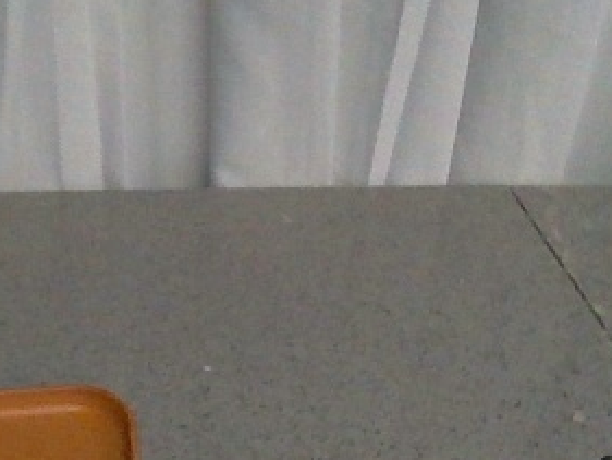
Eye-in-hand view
**Which one is closer up, the spot at pixel <545, 11> or the spot at pixel <179, 349>?
a: the spot at pixel <179, 349> b: the spot at pixel <545, 11>**
a

**Is the spot at pixel <155, 286> nearer the camera than the spot at pixel <473, 160>, or is it the reverse?
a: the spot at pixel <155, 286> b: the spot at pixel <473, 160>**
a

**Between the spot at pixel <155, 286> and the spot at pixel <229, 286>, what's the distance?
a: 48 mm b: 24 mm**
a

**what is distance of the spot at pixel <229, 286> to the camera
a: 568 mm b: 287 mm**
a

**Please estimate how far the spot at pixel <155, 42> lies from the spot at pixel <179, 349>.
a: 490 mm b: 252 mm c: 67 mm d: 130 mm**
b

**What distance separates the spot at pixel <214, 166> from the camera?
a: 683 mm b: 1385 mm**
a

**Quick check: how far is the spot at pixel <214, 166> from the spot at pixel <473, 160>?
a: 200 mm b: 400 mm**
a

